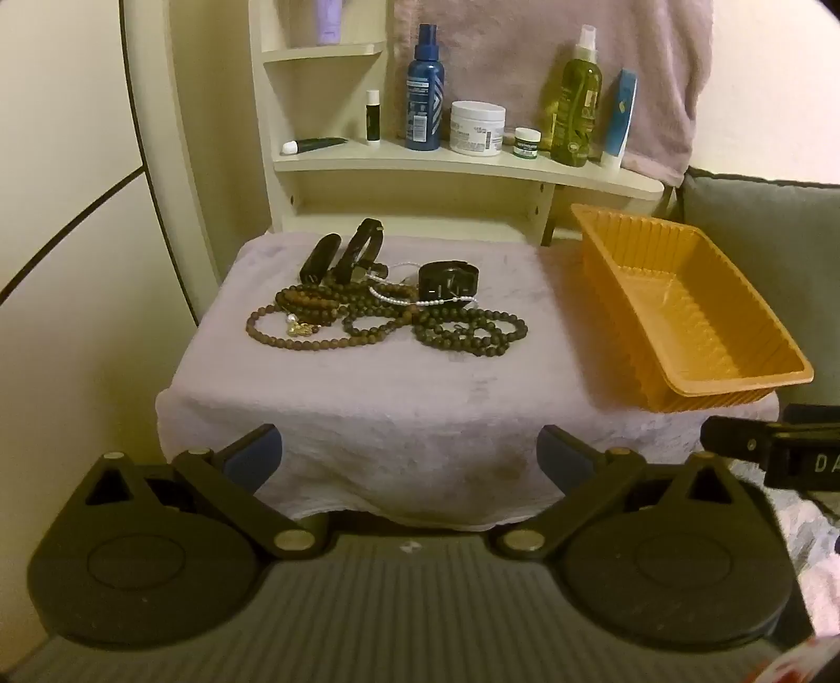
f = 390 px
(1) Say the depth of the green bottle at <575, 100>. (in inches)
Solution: Around 14.2 in.
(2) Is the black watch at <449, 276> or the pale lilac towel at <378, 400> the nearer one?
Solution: The pale lilac towel.
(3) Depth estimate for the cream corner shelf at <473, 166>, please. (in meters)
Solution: Around 0.394 m.
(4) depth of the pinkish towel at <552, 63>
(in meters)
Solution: Around 0.361 m.
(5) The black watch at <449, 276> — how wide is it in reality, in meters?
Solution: Around 0.054 m.
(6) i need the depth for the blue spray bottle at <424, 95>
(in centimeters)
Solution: Around 36.5 cm.
